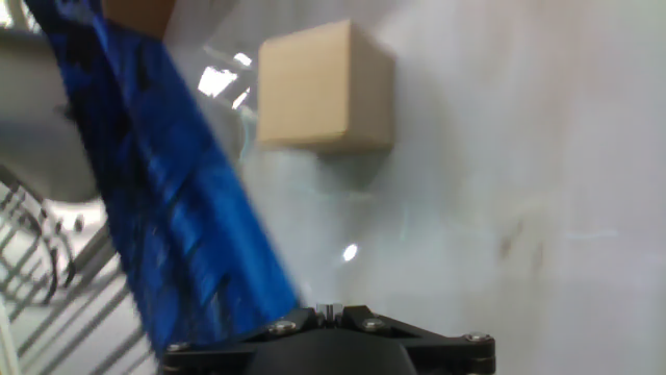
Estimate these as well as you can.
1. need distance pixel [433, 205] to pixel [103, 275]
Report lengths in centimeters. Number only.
31.8
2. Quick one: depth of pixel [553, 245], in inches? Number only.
9.5
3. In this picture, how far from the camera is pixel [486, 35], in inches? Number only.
10.5
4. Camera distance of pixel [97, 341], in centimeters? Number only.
42.7
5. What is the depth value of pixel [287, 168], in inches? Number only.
13.2
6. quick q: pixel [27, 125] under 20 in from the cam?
yes
